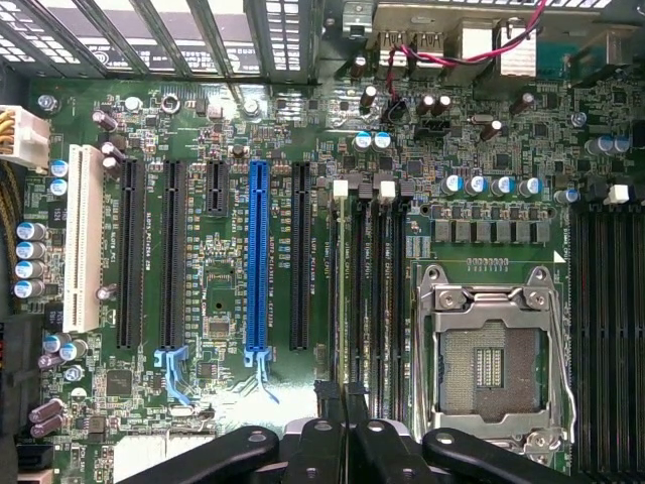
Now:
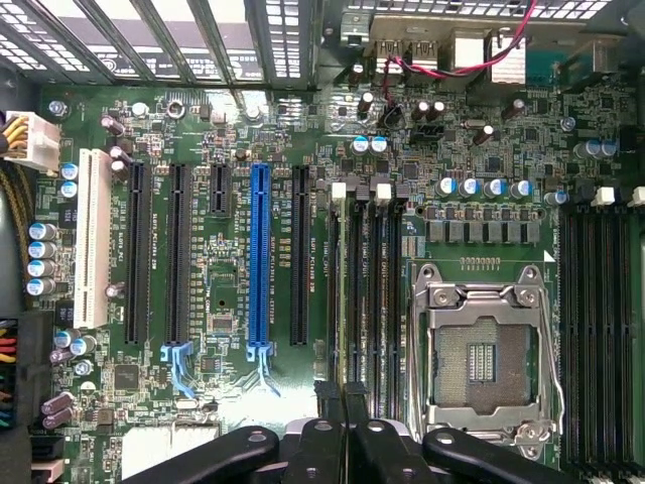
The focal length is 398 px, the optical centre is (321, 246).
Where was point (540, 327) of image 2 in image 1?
[550, 330]
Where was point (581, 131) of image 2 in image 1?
[592, 127]
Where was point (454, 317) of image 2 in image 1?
[460, 320]
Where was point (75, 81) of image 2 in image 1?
[65, 74]
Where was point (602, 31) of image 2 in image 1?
[616, 21]
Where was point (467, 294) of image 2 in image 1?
[474, 297]
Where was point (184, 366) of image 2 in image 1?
[179, 372]
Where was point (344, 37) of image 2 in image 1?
[346, 28]
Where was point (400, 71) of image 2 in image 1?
[405, 63]
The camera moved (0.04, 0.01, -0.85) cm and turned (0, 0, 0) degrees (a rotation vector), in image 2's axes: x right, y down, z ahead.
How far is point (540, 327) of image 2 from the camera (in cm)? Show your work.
Same point in image 1: (550, 330)
Lens distortion: small
With the camera's turn undone = (550, 330) rotated by (0, 0, 0) degrees = (550, 330)
Parallax in x = 550 - 540 = 10 px
Pixels from centre = 550 - 321 = 229 px
Depth = (focal length × move right - pixels from centre × move ahead) / parallax = (398 × 0.04 - 229 × (-0.85)) / 10 = (15.92 - (-194.65)) / 10 = 210.57 / 10 = 21.1 cm
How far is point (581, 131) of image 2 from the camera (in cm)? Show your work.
Same point in image 1: (592, 127)
Lens distortion: small
With the camera's turn undone = (592, 127) rotated by (0, 0, 0) degrees = (592, 127)
Parallax in x = 592 - 581 = 11 px
Pixels from centre = 592 - 321 = 271 px
Depth = (focal length × move right - pixels from centre × move ahead) / parallax = (398 × 0.04 - 271 × (-0.85)) / 11 = (15.92 - (-230.35)) / 11 = 246.27 / 11 = 22.4 cm
